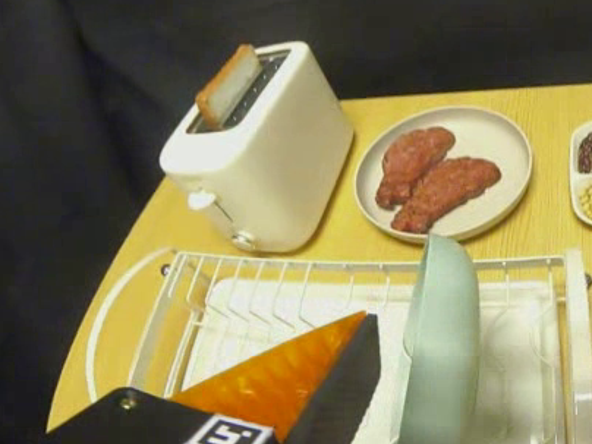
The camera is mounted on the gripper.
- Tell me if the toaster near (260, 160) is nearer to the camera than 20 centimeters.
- no
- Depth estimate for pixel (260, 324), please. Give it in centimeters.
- 49.1 centimeters
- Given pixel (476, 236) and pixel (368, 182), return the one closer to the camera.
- pixel (476, 236)
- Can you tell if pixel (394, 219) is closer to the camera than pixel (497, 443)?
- no
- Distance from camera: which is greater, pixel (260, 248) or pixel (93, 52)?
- pixel (93, 52)
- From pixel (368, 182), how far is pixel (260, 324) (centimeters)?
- 22.8 centimeters
